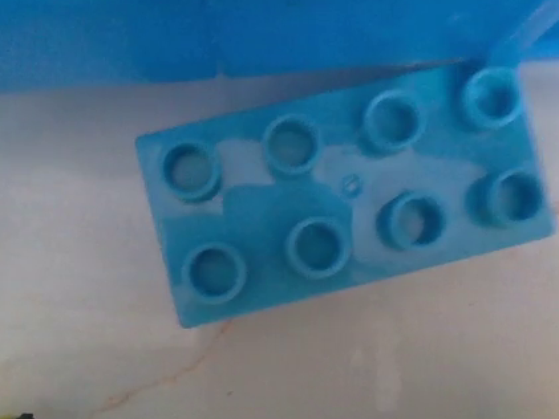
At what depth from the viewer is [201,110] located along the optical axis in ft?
0.330

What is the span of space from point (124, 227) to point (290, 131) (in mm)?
38

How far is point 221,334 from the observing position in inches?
3.86

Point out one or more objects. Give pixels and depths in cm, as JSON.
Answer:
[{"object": "light-blue lego", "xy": [347, 206], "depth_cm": 8.3}]

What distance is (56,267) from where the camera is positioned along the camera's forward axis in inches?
3.84

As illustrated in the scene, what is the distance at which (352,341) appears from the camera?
0.099 meters

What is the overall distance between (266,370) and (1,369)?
0.049 metres

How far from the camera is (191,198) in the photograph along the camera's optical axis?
80 millimetres

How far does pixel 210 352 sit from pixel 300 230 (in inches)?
1.36

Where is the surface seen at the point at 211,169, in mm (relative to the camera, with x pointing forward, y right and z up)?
(81, -10, 6)

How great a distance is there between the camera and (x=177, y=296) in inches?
3.18

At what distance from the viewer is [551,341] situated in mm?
101

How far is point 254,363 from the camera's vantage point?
98 mm

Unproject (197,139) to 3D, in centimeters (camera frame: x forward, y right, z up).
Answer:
(8.1, -1.3, 1.1)

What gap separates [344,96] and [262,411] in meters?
0.060
